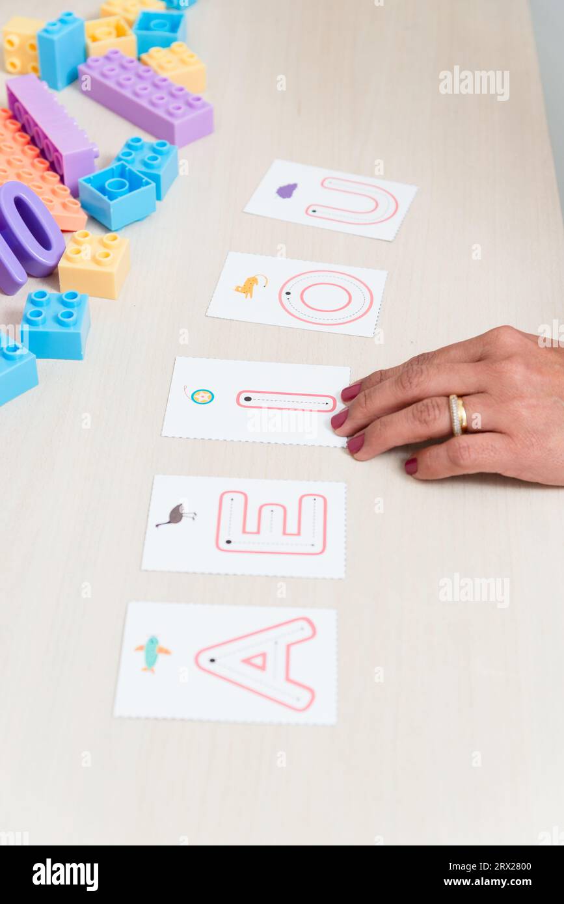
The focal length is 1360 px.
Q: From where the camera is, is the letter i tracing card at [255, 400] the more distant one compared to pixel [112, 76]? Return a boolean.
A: false
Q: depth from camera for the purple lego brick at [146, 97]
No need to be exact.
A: about 754 millimeters
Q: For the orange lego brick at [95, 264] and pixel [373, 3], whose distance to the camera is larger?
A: pixel [373, 3]
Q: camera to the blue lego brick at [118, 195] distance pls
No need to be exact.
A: about 689 millimeters
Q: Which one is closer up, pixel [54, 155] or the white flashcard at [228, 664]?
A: the white flashcard at [228, 664]
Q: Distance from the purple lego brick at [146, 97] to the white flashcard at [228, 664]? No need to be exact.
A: about 359 millimeters
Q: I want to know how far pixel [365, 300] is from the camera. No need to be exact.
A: about 672 millimeters
